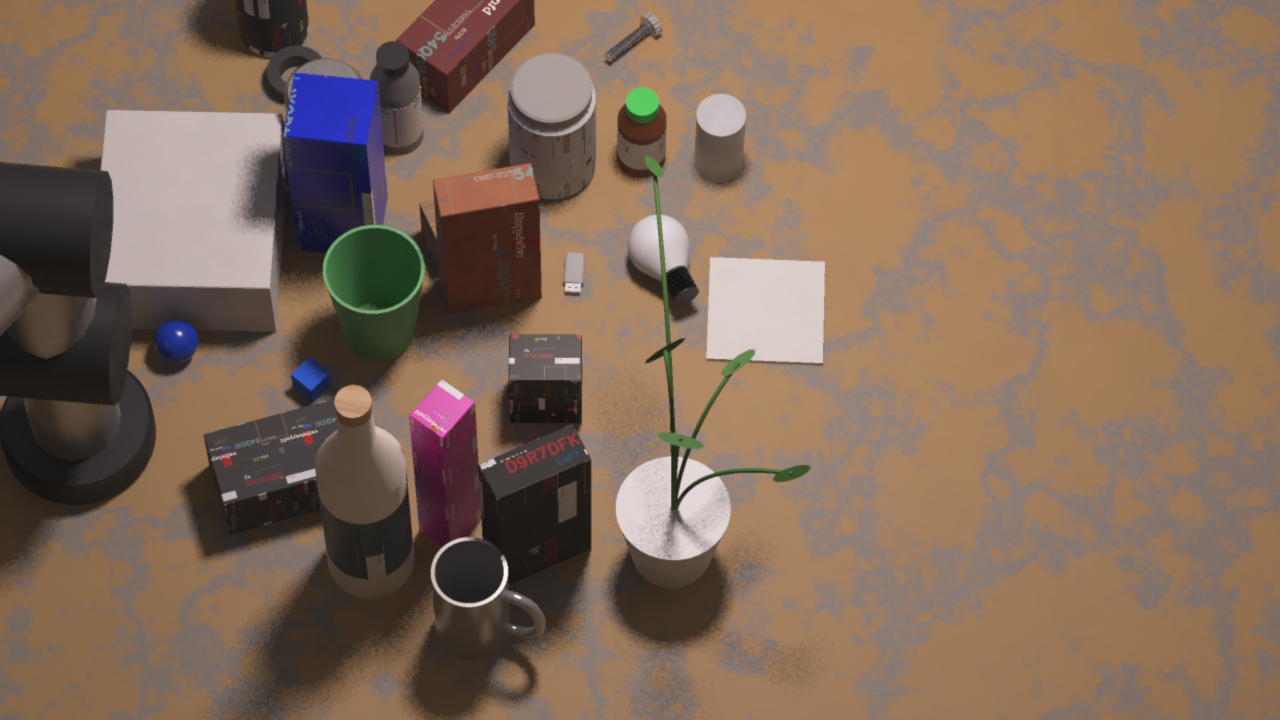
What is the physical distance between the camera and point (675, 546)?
342.3 centimetres

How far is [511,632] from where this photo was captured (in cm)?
345.0

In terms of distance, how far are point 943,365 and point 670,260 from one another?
264mm

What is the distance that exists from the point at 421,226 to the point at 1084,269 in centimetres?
60.8

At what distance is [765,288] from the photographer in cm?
364.1

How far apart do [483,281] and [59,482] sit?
418 mm

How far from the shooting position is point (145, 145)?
11.857 feet

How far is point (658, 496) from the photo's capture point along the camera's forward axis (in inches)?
135.62

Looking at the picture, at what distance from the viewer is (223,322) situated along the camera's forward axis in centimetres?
360.3

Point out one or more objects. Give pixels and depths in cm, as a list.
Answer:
- cylinder (719,137): 362.6 cm
- box (545,378): 350.6 cm

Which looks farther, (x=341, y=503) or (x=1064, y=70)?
(x=1064, y=70)

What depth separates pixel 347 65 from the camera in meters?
3.624

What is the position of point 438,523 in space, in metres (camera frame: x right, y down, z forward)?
(-0.176, 0.142, 3.480)

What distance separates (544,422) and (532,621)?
0.194m

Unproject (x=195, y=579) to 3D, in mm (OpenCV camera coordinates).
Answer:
(-390, 192, 3501)

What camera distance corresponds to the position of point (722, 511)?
135.38 inches

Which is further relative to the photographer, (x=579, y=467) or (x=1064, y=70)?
(x=1064, y=70)
